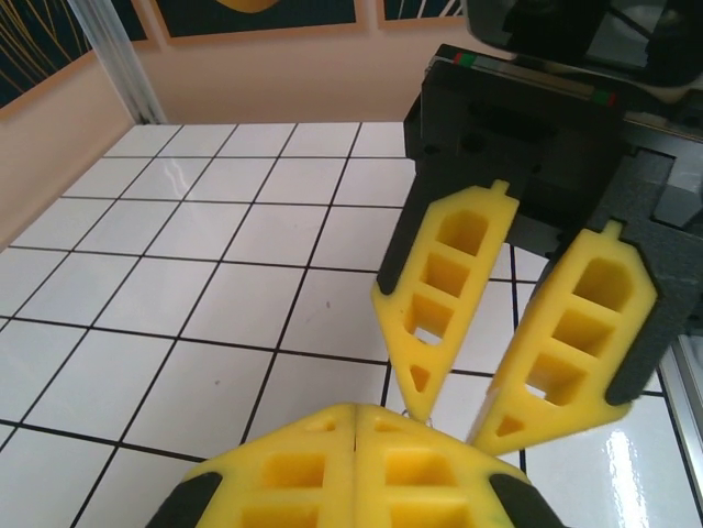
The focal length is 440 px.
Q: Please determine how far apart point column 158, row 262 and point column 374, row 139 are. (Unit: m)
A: Close to 0.322 meters.
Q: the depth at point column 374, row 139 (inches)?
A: Close to 23.6 inches.
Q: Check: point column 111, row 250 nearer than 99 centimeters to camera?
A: Yes.
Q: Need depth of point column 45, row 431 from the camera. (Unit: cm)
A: Point column 45, row 431 sits about 35.5 centimeters away.
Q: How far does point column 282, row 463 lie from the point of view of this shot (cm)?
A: Depth: 7.2 centimeters.
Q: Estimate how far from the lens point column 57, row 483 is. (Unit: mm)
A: Its depth is about 323 millimeters.
